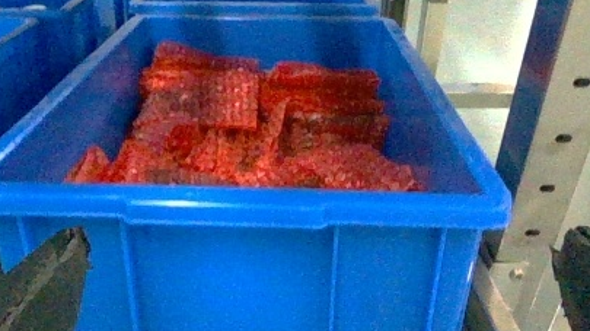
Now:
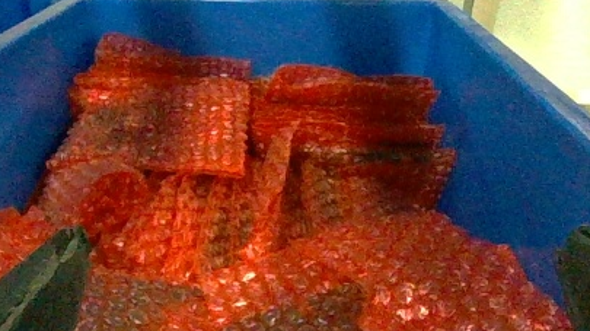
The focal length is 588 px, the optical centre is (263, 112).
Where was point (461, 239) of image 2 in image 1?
[375, 156]
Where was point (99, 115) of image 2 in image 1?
[161, 95]
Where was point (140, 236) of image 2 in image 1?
[199, 158]
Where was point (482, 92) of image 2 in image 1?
[400, 78]
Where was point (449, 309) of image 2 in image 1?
[361, 183]
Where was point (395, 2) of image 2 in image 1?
[356, 20]
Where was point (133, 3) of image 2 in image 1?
[177, 21]
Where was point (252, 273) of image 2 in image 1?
[263, 172]
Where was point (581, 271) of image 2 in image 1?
on the gripper
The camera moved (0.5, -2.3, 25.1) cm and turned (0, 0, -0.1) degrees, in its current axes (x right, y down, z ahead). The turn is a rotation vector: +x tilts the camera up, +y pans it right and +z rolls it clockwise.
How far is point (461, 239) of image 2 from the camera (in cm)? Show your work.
Match in image 1: (375, 156)
Lens distortion: small
Corrected for the turn = (375, 156) rotated by (0, 0, 0.1) degrees = (375, 156)
Shift in x = 375 − 461 = -86 px
Pixels from centre = 375 − 263 = 112 px
Depth = (focal length × move right − pixels from centre × move ahead) ÷ shift = (588 × 0.5 − 112 × 25.1) ÷ (-86) = (294 − 2811.2) ÷ (-86) = -2517.2 ÷ (-86) = 29.3 cm
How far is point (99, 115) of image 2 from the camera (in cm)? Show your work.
Match in image 1: (161, 95)
Lens distortion: small
Corrected for the turn = (161, 95) rotated by (0, 0, 0.1) degrees = (161, 95)
Shift in x = 161 − 99 = 62 px
Pixels from centre = 161 − 263 = -102 px
Depth = (focal length × move right − pixels from centre × move ahead) ÷ shift = (588 × 0.5 − (-102) × 25.1) ÷ 62 = (294 − (-2560.2)) ÷ 62 = 2854.2 ÷ 62 = 46.0 cm
